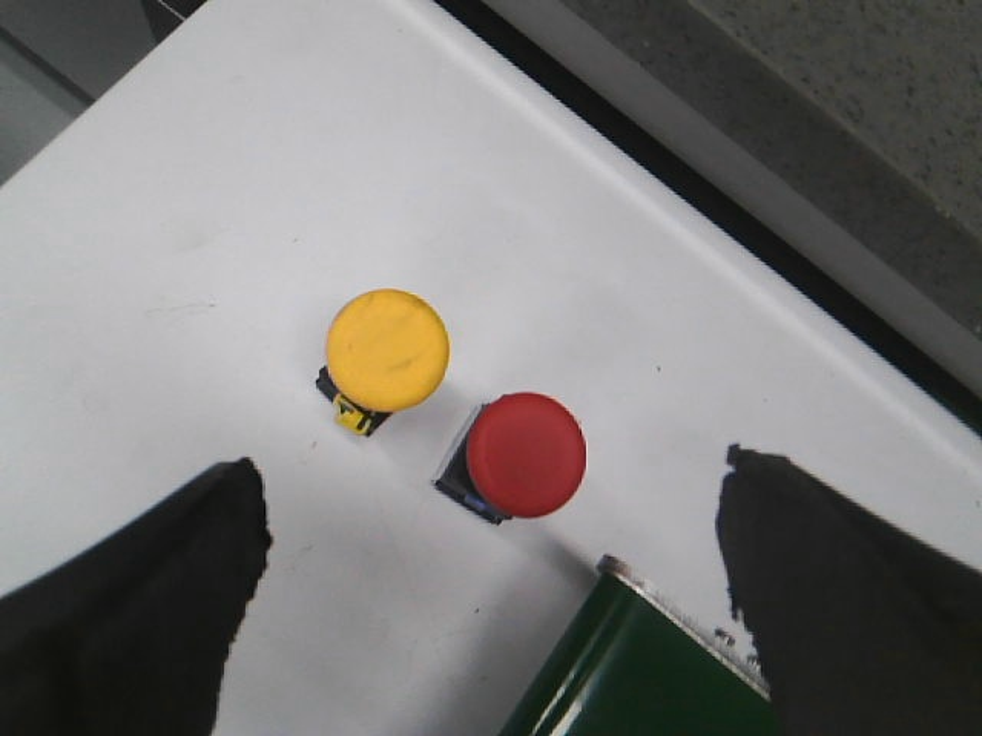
The yellow button at (387, 338) measures 0.04 m across.
The red button at (527, 445) is approximately 0.04 m in width.
The distance from the camera to the red button at (527, 445) is 0.24 m.
The scene depth at the yellow button at (387, 338) is 0.24 m.
